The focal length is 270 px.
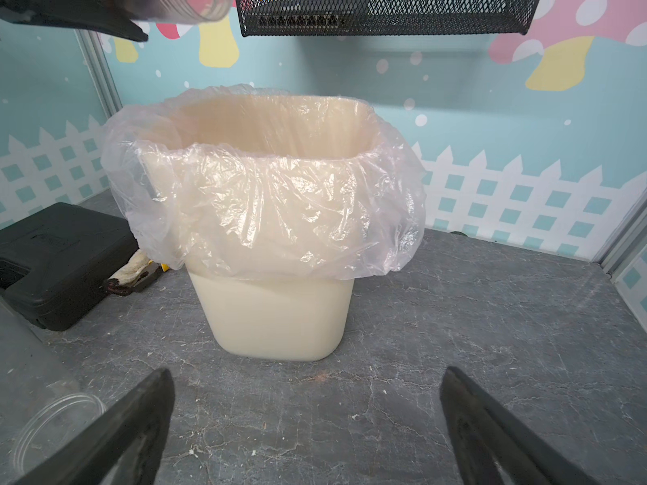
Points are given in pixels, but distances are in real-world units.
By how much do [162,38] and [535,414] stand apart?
926 millimetres

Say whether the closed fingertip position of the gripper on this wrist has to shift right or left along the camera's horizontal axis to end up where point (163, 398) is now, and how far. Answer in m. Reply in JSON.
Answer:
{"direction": "left", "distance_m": 0.047}

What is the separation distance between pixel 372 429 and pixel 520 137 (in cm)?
53.5

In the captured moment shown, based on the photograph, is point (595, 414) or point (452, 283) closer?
point (595, 414)

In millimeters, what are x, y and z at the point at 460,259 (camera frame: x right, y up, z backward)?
(262, -29, -540)

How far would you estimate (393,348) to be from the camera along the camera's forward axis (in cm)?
38.5

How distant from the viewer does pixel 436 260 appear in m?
0.53

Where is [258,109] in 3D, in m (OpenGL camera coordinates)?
(-0.089, 0.167, -0.356)

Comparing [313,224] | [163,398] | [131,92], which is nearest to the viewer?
[163,398]

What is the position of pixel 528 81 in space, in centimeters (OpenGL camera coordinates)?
(34.9, 25.7, -47.8)

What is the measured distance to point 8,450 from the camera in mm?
265

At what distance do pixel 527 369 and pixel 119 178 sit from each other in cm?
50.3

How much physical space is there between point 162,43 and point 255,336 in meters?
0.69

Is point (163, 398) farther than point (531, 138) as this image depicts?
No

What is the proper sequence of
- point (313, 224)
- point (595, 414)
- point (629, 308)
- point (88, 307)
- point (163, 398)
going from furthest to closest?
point (629, 308) > point (88, 307) > point (595, 414) > point (313, 224) > point (163, 398)

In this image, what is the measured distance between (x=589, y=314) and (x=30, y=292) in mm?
816

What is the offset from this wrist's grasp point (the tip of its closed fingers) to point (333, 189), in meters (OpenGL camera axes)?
(0.011, 0.082, -0.086)

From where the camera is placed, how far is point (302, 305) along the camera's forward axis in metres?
0.28

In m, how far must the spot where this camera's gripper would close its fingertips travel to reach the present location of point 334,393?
0.27

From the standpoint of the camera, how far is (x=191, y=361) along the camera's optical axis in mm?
352

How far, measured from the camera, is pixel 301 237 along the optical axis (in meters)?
0.18

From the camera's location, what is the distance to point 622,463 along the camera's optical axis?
0.999 feet

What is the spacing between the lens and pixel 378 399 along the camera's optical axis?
1.087 ft

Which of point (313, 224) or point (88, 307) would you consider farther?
point (88, 307)

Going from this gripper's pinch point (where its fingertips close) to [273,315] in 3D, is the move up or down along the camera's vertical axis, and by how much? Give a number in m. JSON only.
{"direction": "down", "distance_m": 0.024}

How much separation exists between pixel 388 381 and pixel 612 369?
11.91 inches

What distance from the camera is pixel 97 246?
414mm
